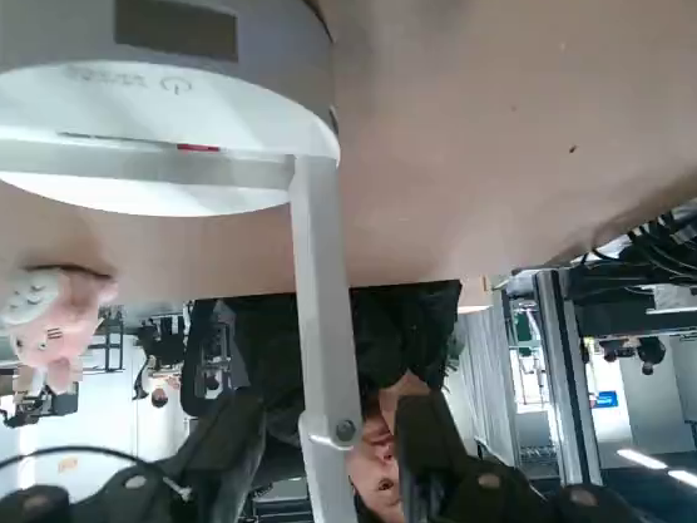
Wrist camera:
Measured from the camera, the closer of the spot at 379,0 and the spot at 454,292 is the spot at 379,0.
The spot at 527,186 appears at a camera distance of 32 cm.
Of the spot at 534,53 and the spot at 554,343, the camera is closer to the spot at 534,53.
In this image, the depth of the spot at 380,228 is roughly 40 cm.
